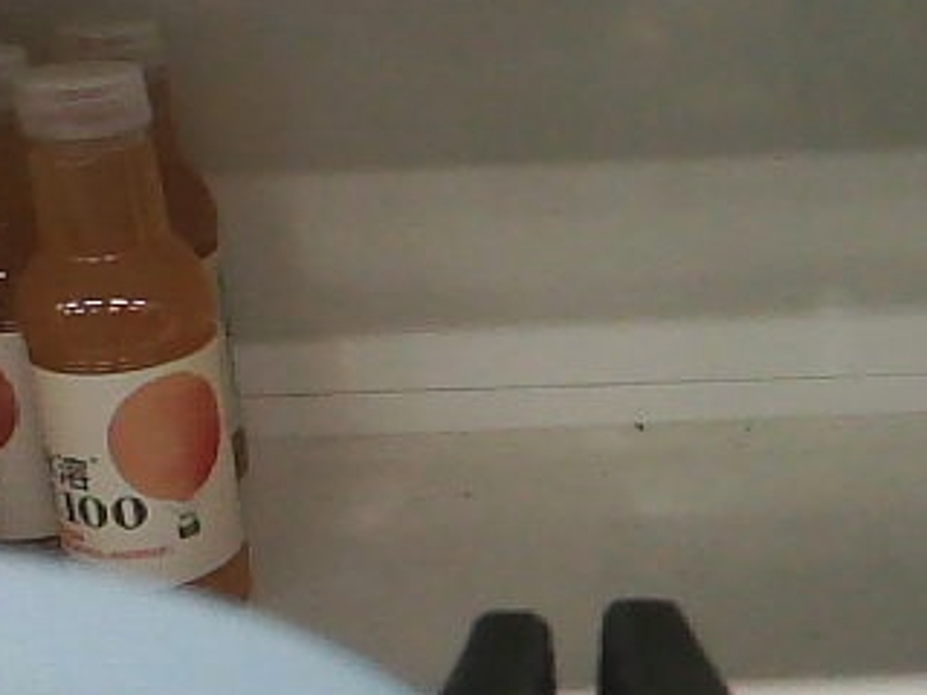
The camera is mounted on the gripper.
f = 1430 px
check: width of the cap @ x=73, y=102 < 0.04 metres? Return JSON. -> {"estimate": true}
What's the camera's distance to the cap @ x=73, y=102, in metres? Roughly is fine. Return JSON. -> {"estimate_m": 0.44}
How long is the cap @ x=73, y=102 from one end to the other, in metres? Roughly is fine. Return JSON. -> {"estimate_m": 0.04}
